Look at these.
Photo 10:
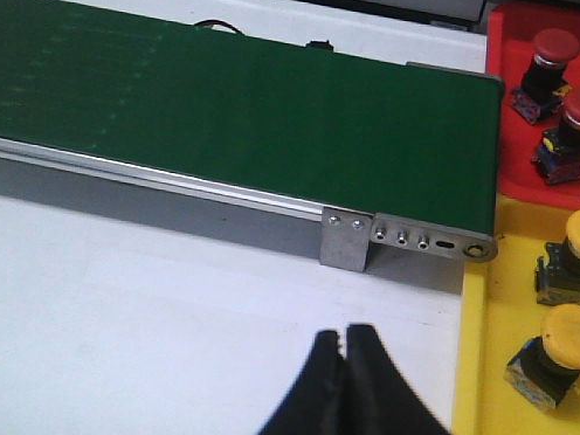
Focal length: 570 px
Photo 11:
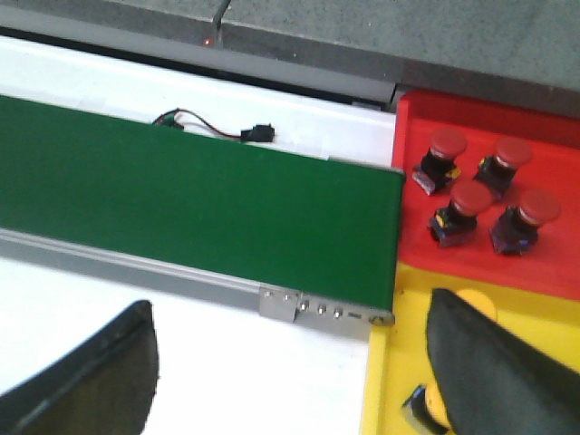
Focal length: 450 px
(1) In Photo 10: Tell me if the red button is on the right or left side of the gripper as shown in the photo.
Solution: Right
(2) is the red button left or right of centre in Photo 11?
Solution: Right
